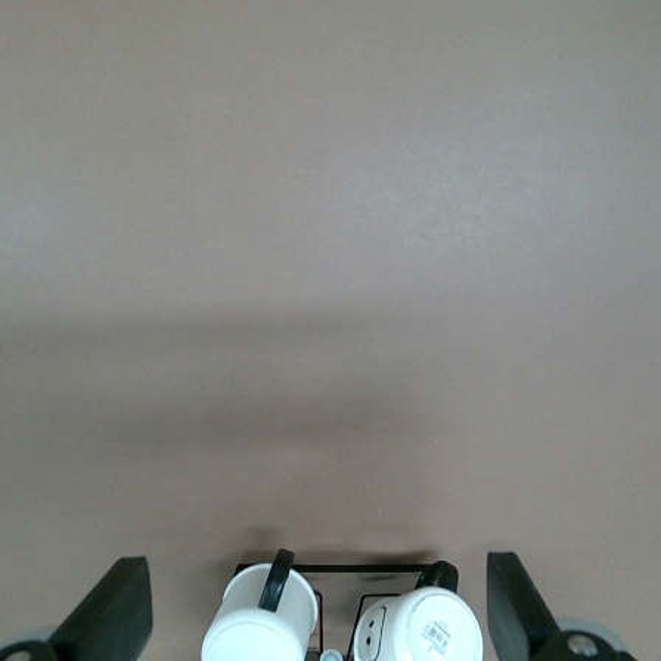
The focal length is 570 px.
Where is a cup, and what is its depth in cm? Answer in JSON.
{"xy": [257, 638], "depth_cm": 46.3}
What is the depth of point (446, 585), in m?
0.558
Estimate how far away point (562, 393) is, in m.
0.579
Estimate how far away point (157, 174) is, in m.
0.551
